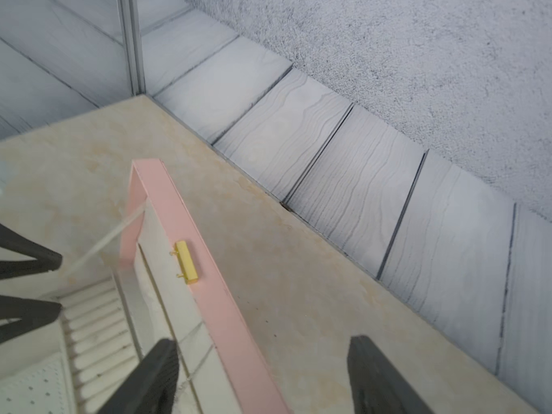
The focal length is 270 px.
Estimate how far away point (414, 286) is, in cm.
46.6
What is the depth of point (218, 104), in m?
0.60
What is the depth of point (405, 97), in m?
0.52
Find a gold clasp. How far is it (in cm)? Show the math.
Pixel: (186, 262)
Opposite edges: (176, 243), (190, 283)
Apparent size = √((190 - 176)² + (283 - 243)²) = 42 px
Physical size ≈ 3.2 cm
Depth = focal length · physical size / apparent size = 270 · 3.2 / 42 = 20.6 cm
